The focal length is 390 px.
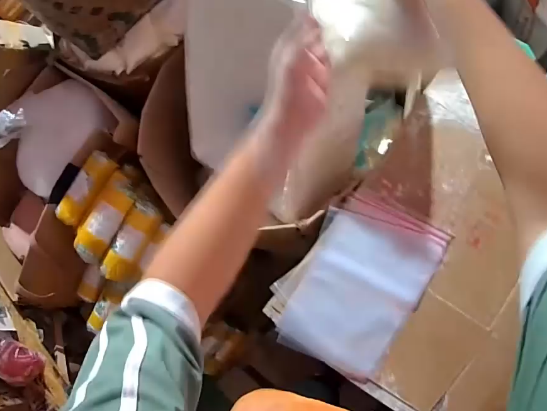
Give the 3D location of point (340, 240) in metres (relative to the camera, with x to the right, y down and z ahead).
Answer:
(0.147, 0.080, 0.842)

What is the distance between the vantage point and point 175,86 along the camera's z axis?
1.056m

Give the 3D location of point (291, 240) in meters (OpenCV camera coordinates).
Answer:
(0.058, 0.116, 1.275)

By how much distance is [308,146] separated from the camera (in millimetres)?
879

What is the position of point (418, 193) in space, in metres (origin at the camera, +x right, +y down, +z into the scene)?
(0.327, -0.019, 0.833)

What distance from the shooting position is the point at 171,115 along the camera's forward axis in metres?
1.086

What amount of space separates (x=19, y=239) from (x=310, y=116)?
1.206 meters

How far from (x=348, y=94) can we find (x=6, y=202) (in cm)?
128.5

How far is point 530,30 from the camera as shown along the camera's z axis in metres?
1.242

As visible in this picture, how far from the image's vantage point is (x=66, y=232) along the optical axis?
1.105 m

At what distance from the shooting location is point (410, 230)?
82.1 centimetres

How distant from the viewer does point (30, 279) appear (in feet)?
3.299

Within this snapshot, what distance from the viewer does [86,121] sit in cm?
103.6

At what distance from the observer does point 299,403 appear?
0.695m
